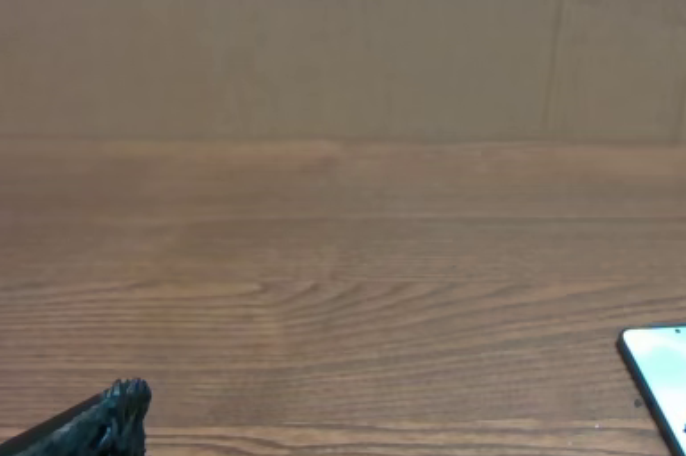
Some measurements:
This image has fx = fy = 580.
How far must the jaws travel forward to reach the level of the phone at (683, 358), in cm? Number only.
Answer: 19.4
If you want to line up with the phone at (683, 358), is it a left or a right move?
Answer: right
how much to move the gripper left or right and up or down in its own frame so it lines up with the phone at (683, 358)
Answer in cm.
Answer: right by 15.0, then down by 14.9
